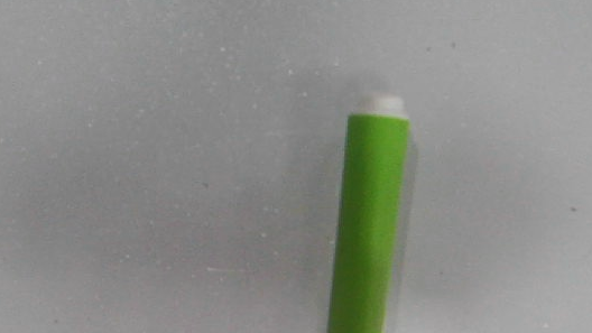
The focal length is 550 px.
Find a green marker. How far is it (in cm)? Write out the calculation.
Location: (378, 130)
Edge pixels: (330, 309), (384, 315)
Apparent size = √((384 − 330)² + (315 − 309)²) = 54 px
Actual size ≈ 1.4 cm
Depth = focal length × actual size / apparent size = 550 × 1.4 / 54 = 14.3 cm
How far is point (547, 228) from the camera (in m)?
0.15
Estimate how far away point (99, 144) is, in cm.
15.6
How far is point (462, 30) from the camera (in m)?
0.14
